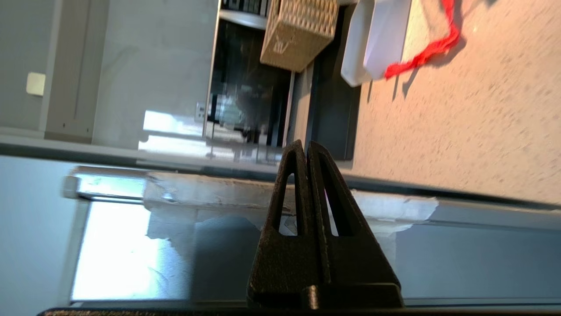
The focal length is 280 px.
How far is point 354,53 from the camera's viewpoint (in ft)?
1.648

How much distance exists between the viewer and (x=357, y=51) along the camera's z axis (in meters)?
0.503

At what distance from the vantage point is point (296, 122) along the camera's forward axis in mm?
905
